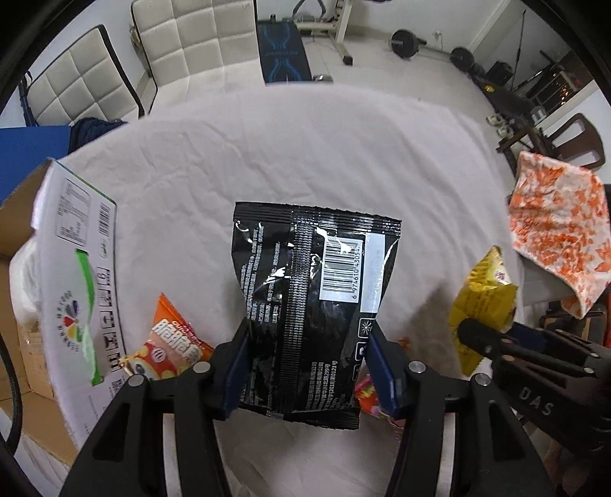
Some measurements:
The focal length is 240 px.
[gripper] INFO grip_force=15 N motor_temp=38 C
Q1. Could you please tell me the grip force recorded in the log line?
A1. 15 N

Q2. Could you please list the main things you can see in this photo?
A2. A black packet, some colourful snack packets, a cardboard box, a table with a white cloth, white chairs, a barbell and black robot gripper parts are in view.

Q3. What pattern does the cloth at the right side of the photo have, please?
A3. Orange blotches on white

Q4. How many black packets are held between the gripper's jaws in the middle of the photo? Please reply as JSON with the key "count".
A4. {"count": 1}

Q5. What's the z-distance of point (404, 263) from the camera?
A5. 20.7 cm

